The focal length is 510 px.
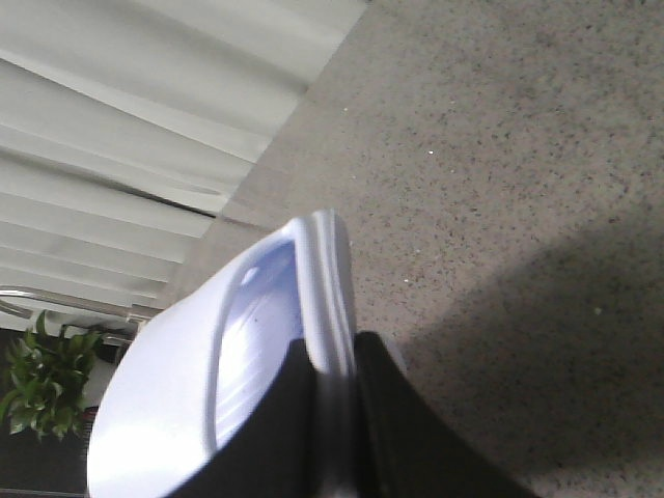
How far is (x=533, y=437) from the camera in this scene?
0.246 meters

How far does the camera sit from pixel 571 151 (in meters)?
0.273

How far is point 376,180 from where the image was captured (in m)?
0.463

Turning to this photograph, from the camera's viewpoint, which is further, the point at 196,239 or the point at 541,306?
the point at 196,239

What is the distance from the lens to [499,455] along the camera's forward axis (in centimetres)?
26.0

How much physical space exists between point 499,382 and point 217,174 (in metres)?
0.728

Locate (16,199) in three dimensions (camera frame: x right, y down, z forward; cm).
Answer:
(-65.5, -7.9, 105.0)

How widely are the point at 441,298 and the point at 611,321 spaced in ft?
0.396

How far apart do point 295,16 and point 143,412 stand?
565 mm

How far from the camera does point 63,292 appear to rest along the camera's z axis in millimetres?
1485

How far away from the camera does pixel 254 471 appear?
0.067m

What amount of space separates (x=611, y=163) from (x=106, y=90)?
2.216 ft

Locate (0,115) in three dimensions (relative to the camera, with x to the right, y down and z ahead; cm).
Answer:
(-49.3, -18.0, 75.4)

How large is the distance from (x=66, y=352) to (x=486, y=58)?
5.514 feet

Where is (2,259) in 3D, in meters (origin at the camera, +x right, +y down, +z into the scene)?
(-0.841, 0.055, 1.294)

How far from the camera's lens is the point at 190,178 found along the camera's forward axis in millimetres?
911

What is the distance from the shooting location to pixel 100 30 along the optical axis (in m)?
0.650

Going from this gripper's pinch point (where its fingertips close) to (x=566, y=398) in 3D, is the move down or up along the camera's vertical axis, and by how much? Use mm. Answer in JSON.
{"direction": "down", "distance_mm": 42}

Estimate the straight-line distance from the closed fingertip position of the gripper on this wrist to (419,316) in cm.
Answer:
24.1

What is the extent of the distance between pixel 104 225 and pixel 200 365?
3.594 ft

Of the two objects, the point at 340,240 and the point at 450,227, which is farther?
the point at 450,227

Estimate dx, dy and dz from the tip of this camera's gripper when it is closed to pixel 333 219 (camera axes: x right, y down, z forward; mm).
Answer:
(-1, -36, 6)

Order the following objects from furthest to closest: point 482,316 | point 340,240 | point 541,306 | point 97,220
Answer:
point 97,220 > point 482,316 > point 541,306 > point 340,240

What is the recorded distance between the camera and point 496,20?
365 mm

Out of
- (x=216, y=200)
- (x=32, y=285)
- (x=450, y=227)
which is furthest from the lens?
(x=32, y=285)

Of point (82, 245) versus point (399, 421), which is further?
point (82, 245)

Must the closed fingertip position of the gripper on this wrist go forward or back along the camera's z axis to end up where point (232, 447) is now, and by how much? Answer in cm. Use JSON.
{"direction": "back", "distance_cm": 4.3}
